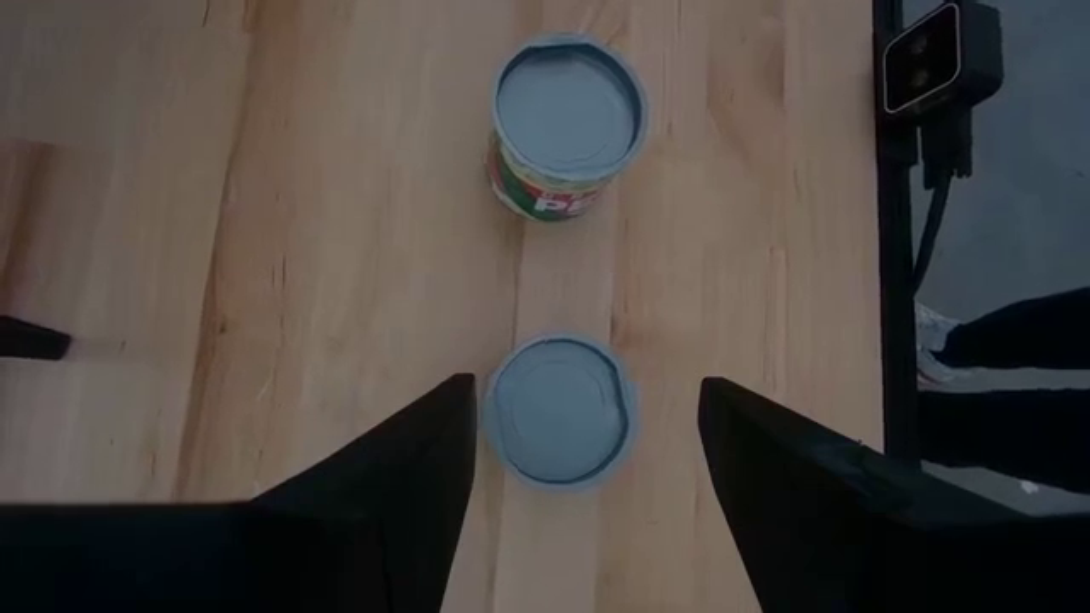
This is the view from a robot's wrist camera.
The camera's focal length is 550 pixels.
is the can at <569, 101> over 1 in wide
yes
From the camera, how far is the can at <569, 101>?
22.8 cm
